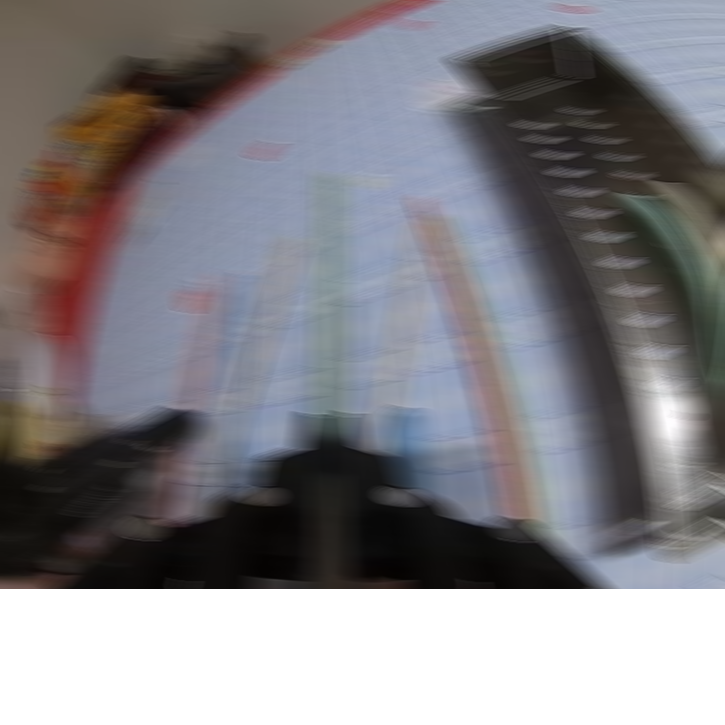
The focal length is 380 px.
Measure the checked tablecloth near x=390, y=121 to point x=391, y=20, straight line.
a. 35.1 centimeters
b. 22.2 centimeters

b. 22.2 centimeters

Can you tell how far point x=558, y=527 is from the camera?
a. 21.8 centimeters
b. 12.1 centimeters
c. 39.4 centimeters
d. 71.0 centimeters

b. 12.1 centimeters

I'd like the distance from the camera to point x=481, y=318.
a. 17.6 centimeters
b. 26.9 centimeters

a. 17.6 centimeters

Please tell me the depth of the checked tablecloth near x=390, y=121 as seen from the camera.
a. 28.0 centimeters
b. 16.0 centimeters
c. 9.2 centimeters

a. 28.0 centimeters

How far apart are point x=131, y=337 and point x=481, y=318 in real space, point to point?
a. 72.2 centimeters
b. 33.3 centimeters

b. 33.3 centimeters

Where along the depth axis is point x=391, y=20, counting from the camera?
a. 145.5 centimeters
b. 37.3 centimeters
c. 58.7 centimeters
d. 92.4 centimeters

b. 37.3 centimeters

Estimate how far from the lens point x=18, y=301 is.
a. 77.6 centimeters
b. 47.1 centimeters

b. 47.1 centimeters

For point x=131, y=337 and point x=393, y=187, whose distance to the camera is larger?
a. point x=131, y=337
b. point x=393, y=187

a. point x=131, y=337

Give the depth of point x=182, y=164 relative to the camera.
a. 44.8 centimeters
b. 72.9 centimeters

a. 44.8 centimeters

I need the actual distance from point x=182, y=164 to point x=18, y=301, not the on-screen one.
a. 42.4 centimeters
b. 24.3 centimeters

a. 42.4 centimeters

